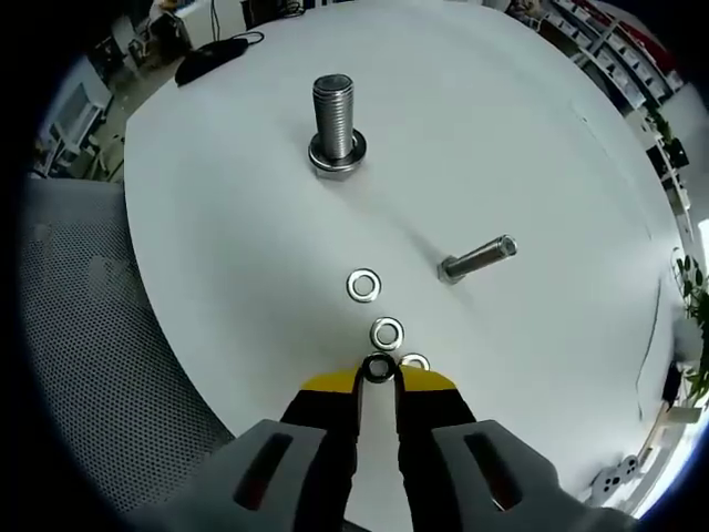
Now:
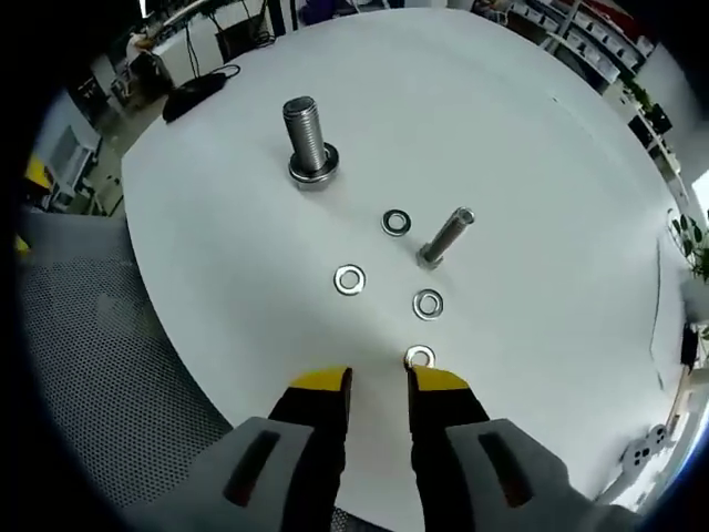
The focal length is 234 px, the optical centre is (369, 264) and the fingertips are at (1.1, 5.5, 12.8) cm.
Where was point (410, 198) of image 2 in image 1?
[437, 204]
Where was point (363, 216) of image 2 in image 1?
[386, 216]
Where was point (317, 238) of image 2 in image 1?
[333, 235]
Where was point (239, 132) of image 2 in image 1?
[257, 104]
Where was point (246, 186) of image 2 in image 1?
[258, 166]
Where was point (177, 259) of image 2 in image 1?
[175, 239]
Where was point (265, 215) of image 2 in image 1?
[276, 201]
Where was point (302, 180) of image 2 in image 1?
[323, 167]
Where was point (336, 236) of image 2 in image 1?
[354, 235]
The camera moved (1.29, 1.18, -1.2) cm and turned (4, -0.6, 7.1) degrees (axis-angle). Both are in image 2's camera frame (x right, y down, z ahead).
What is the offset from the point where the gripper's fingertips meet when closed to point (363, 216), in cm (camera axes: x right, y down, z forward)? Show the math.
Match in image 1: (386, 216)
Lens distortion: small
Corrected for the turn = (386, 216) rotated by (-4, 0.6, -7.1) degrees = (383, 231)
Disparity in x = 383 − 363 = 20 px
Pixels from centre = 383 − 369 = 14 px
Depth = (focal length × move right − pixels from centre × move ahead) ÷ disparity = (234 × 1.29 − 14 × (-1.2)) ÷ 20 = (301.86 − (-16.8)) ÷ 20 = 318.66 ÷ 20 = 15.9 cm
Right of the camera = (x − centre x) × depth ÷ focal length = (363 − 369) × 15.9 ÷ 234 = -0.4 cm
Down from the camera = (y − centre y) × depth ÷ focal length = (216 − 264) × 15.9 ÷ 234 = -3.3 cm
From the fingertips = (right, down, depth) − fingertips = (-0.4, -3.3, 15.9) − (1.1, 5.5, 12.8) = (-1.5, -8.8, 3.1) cm
Between the fingers? no
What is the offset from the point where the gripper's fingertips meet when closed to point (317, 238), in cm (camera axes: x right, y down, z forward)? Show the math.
Match in image 1: (333, 235)
Lens distortion: small
Corrected for the turn = (333, 235) rotated by (-4, 0.6, -7.1) degrees = (333, 256)
Disparity in y = 256 − 238 = 18 px
Pixels from centre = 256 − 264 = -8 px
Depth = (focal length × move down − pixels from centre × move ahead) ÷ disparity = (234 × 1.18 − (-8) × (-1.2)) ÷ 18 = (276.12 − 9.6) ÷ 18 = 266.52 ÷ 18 = 14.8 cm
Right of the camera = (x − centre x) × depth ÷ focal length = (317 − 369) × 14.8 ÷ 234 = -3.3 cm
Down from the camera = (y − centre y) × depth ÷ focal length = (238 − 264) × 14.8 ÷ 234 = -1.6 cm
From the fingertips = (right, down, depth) − fingertips = (-3.3, -1.6, 14.8) − (1.1, 5.5, 12.8) = (-4.4, -7.1, 2.0) cm
Between the fingers? no
